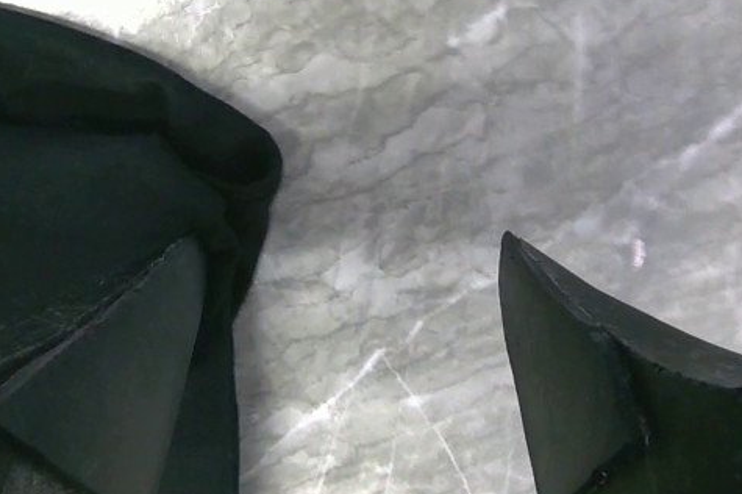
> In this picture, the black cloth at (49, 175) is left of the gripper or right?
left
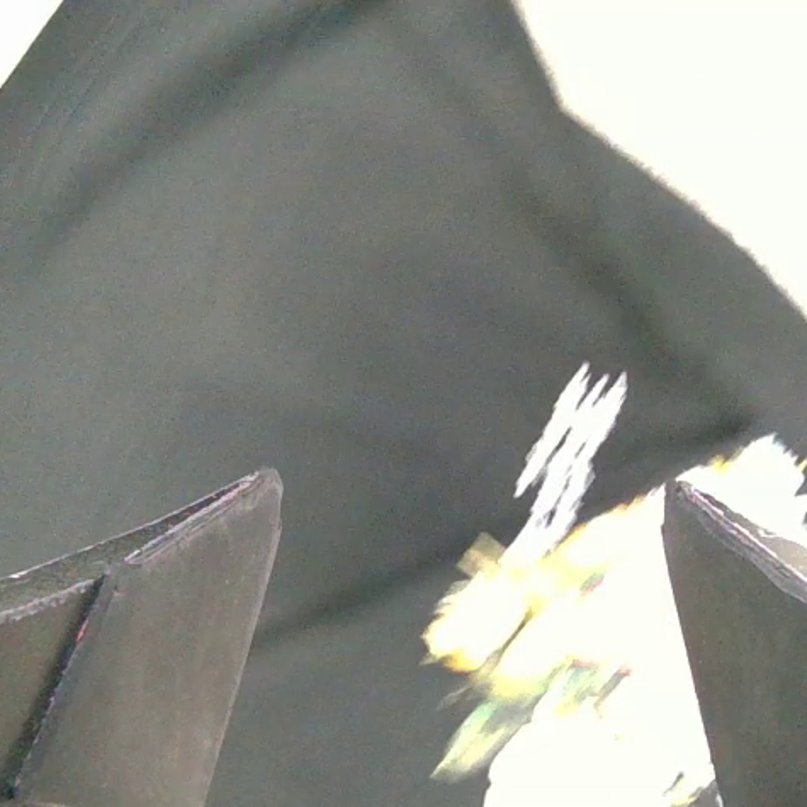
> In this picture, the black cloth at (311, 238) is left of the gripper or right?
left
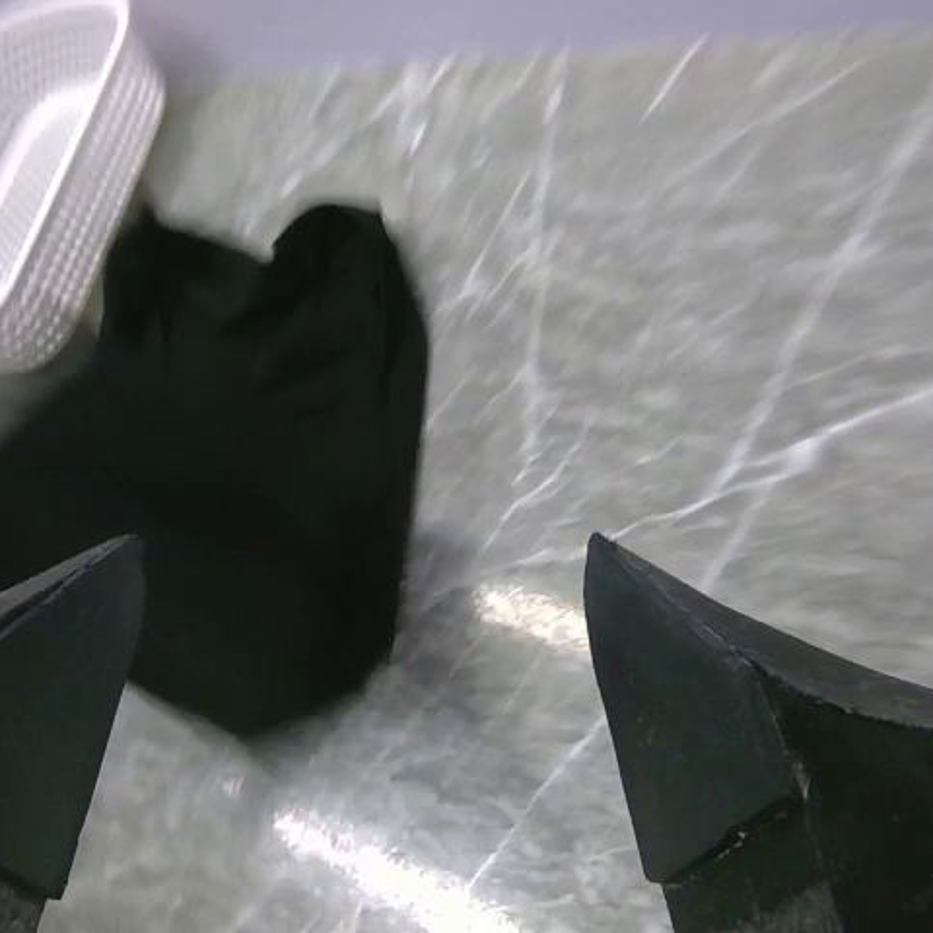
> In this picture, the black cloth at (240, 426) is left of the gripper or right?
left
